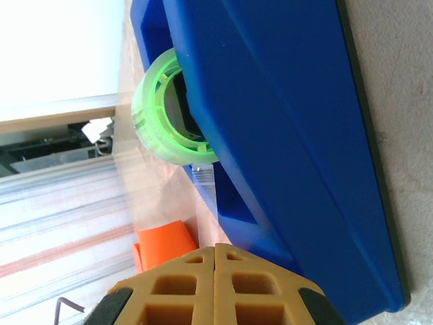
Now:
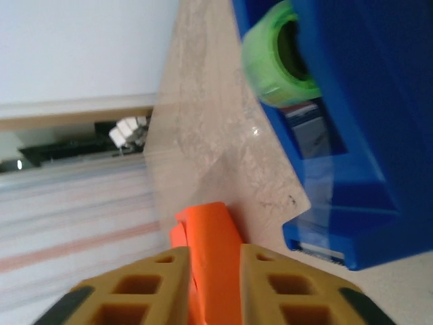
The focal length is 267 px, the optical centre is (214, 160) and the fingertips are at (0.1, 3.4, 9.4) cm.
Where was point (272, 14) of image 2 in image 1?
[158, 65]
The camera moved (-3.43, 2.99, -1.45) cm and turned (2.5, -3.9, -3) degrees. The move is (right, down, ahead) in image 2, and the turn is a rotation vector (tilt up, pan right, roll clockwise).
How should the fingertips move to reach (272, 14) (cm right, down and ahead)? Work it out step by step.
Match in image 1: (158, 65)
Lens distortion: small
Corrected for the turn = (158, 65) rotated by (-2.5, 3.9, 3) degrees = (182, 77)
Parallax in x = 182 - 272 = -90 px
Pixels from centre = 182 - 214 = -32 px
Depth = (focal length × move right - pixels from centre × move ahead) / parallax = (267 × (-3.43) - (-32) × (-1.45)) / (-90) = (-915.81 - 46.4) / (-90) = -962.21 / (-90) = 10.7 cm
Right of the camera = (x - centre x) × depth / focal length = (272 - 214) × 10.7 / 267 = 2.3 cm
Down from the camera = (y - centre y) × depth / focal length = (14 - 160) × 10.7 / 267 = -5.9 cm
From the fingertips = (right, down, depth) - fingertips = (2.3, -5.9, 10.7) - (0.1, 3.4, 9.4) = (2.2, -9.3, 1.3) cm
Between the fingers? no
